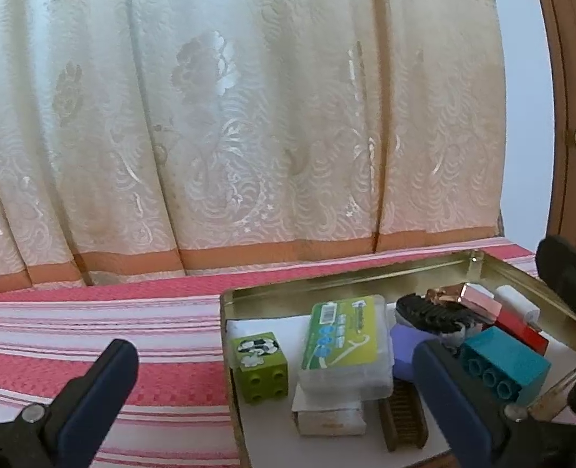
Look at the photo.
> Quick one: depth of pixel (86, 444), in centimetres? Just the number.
6.1
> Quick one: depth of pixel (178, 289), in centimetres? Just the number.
38.9
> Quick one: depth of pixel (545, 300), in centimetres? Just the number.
23.9
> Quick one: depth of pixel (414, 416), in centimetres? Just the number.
17.0
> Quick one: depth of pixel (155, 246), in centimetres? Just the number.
40.4
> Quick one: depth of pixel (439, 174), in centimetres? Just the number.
44.5
